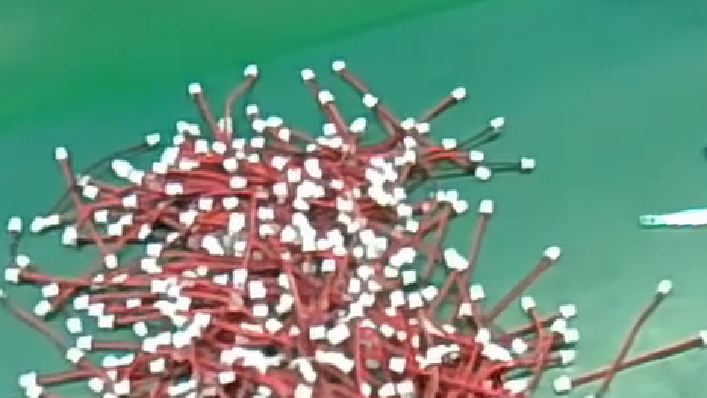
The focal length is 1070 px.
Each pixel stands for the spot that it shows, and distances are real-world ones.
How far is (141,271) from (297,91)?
0.095m

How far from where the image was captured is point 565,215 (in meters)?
0.390

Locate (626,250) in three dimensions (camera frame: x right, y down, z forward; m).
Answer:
(0.098, 0.019, 0.381)

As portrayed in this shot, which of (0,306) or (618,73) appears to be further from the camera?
(618,73)

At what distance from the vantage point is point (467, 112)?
0.415 m

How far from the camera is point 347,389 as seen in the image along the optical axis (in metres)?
0.350

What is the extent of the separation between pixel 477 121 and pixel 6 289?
18.1 cm

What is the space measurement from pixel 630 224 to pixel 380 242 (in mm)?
93

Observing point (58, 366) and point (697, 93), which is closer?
point (58, 366)

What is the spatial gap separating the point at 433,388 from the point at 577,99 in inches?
5.44

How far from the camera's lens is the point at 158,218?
0.392m

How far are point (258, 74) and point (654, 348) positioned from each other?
0.618ft

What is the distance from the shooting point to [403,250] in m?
0.379

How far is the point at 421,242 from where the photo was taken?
0.382m

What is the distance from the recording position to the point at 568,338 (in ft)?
1.178

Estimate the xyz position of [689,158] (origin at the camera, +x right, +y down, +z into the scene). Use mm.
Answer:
(129, -16, 403)

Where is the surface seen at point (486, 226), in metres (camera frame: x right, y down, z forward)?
(0.049, 0.010, 0.388)

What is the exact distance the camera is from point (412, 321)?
357mm

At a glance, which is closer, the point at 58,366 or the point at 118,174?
the point at 58,366

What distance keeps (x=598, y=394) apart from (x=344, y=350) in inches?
3.33

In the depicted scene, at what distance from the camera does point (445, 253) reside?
1.244 feet
